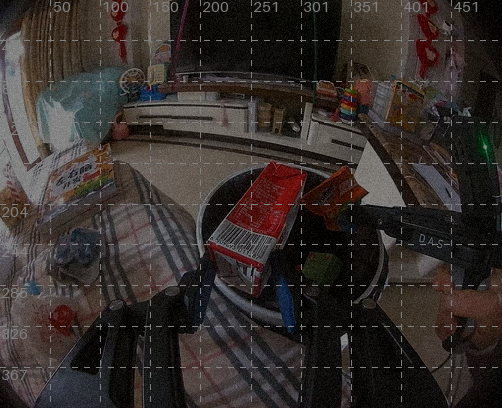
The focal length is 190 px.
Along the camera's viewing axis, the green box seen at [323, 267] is 0.239 metres out.
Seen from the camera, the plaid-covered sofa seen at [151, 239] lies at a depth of 0.185 metres.
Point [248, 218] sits 0.108 metres from the camera.
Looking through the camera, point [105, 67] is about 1.210 metres away.
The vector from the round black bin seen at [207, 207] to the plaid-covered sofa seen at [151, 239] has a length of 0.069 metres.
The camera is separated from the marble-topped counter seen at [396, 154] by 0.459 metres.
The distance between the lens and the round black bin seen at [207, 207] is 0.199 metres.
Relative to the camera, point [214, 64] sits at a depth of 1.124 metres.
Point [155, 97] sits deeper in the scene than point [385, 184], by 0.672 metres.
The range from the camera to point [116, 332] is 0.048 metres.
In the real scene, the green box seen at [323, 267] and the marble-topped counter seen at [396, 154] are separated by 0.508 metres, point to point.
